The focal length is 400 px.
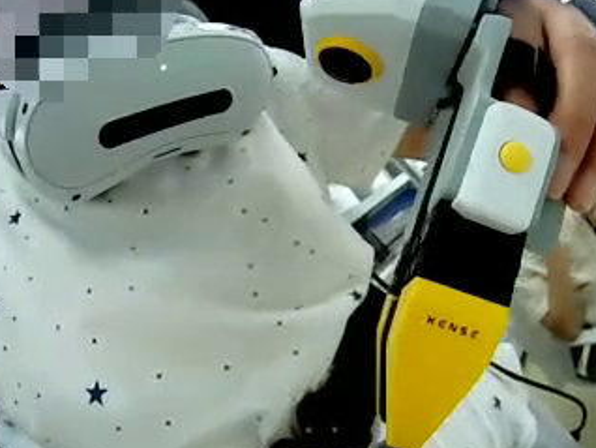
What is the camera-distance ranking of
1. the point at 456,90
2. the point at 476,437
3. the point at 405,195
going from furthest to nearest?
1. the point at 405,195
2. the point at 476,437
3. the point at 456,90

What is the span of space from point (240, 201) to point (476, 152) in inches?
7.34

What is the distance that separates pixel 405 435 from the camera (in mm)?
95

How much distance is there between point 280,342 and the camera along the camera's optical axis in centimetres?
21.5

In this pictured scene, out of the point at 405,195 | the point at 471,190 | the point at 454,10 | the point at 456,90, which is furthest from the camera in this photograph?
the point at 405,195

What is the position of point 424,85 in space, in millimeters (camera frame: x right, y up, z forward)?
(46, 54, 141)

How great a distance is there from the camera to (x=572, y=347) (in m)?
0.825

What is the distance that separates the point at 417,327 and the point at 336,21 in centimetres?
10.8

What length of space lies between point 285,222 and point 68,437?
0.631 ft

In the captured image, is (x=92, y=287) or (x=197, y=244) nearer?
(x=92, y=287)

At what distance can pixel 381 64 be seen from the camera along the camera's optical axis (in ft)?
0.460

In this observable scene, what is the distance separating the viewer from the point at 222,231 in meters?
0.241

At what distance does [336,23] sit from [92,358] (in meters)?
0.193

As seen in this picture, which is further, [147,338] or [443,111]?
[147,338]

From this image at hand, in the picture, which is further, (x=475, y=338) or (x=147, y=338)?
(x=147, y=338)

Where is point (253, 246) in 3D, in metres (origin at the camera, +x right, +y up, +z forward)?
(-0.027, -0.013, 0.245)

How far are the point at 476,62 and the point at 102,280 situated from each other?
205mm

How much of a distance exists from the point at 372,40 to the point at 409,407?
4.77 inches

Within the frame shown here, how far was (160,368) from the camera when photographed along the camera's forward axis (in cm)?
19.1

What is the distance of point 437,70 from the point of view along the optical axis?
5.15 inches

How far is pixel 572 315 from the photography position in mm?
793

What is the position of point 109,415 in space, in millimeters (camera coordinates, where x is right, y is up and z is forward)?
(-106, -95, 178)

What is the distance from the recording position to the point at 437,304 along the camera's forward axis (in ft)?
0.292
